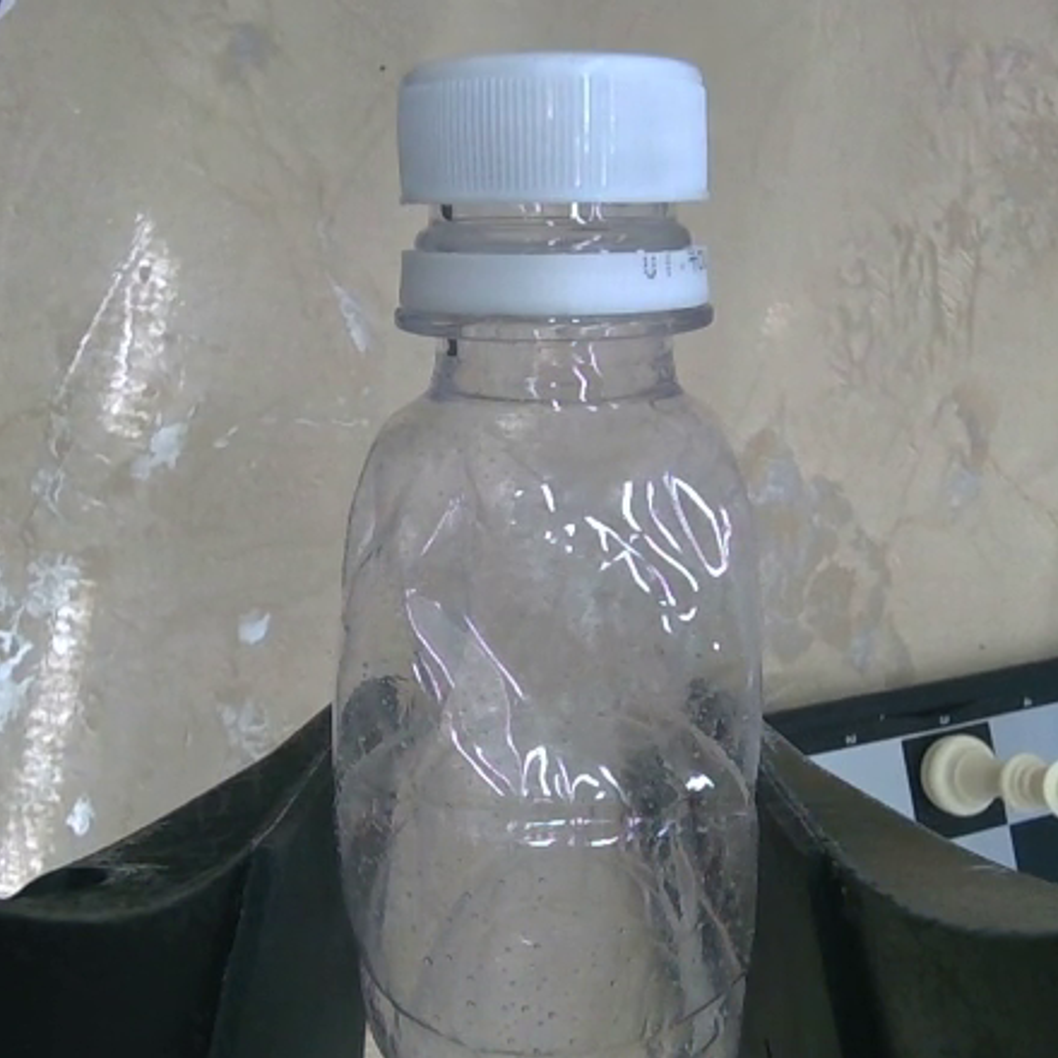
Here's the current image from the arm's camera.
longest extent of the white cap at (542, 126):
0.028 metres
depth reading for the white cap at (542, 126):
0.079 metres
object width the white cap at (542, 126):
0.012 metres
